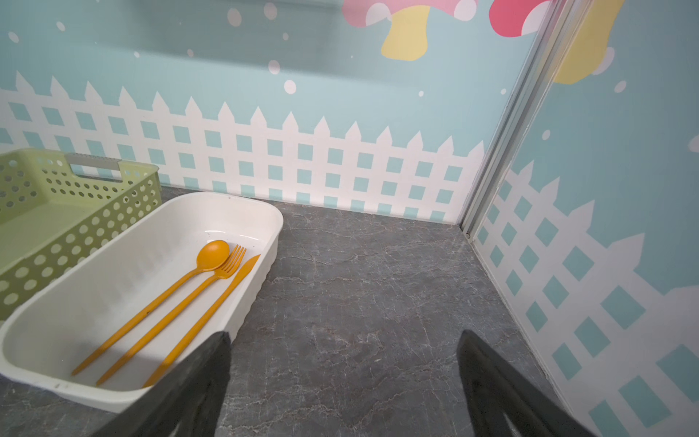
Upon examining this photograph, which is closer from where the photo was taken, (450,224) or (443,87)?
(443,87)

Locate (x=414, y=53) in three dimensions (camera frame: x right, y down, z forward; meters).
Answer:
(0.116, -0.239, 0.401)

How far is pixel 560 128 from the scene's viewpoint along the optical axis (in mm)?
353

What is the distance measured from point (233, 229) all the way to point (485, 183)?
0.47 metres

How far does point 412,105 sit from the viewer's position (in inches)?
17.34

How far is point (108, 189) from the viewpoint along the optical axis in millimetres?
388

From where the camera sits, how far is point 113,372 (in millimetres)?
222

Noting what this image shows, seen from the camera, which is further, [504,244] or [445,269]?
[504,244]

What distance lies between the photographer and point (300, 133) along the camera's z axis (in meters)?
0.47

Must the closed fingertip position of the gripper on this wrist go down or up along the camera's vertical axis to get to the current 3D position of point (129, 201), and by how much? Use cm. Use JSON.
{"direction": "up", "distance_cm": 5.9}

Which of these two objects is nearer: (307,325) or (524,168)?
(307,325)

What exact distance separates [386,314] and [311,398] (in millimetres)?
127

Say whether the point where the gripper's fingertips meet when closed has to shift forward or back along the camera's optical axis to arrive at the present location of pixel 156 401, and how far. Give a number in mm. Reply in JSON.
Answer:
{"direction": "back", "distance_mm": 31}

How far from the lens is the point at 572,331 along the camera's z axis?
11.90 inches

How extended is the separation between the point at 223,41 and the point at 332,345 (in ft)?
1.51

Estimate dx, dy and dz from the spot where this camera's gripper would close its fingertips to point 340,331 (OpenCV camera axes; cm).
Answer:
(-0.2, 8.4, 19.4)

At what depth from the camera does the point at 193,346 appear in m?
0.25

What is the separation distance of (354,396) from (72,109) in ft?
2.17

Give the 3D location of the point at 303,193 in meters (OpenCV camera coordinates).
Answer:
(-0.086, -0.032, 0.532)

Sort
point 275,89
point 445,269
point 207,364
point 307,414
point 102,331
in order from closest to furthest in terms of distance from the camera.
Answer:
point 207,364 → point 307,414 → point 102,331 → point 445,269 → point 275,89

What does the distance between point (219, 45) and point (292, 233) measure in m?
0.32

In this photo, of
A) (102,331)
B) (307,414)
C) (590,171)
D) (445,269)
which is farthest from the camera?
(445,269)

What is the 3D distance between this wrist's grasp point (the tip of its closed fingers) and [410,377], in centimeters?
21.3

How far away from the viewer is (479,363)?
0.261 feet

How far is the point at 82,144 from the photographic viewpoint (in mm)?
490

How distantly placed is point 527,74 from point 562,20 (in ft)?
0.22

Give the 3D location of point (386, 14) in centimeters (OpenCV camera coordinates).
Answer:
(6.7, -28.1, 37.8)
